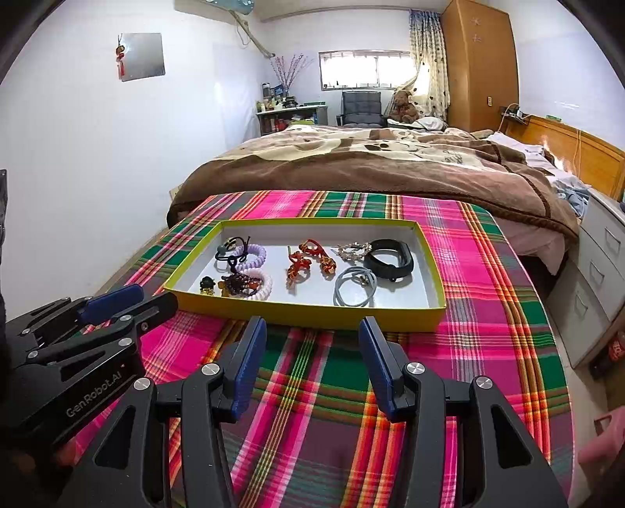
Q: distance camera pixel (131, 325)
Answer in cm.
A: Maybe 9.4 cm.
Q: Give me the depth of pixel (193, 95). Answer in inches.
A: Maybe 55.9 in.
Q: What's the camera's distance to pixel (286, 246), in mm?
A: It's about 319 mm away.
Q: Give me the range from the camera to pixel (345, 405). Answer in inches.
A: The camera is 6.0 in from pixel (345, 405).
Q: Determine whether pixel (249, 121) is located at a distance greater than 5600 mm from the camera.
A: No
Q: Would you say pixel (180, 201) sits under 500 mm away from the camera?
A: No
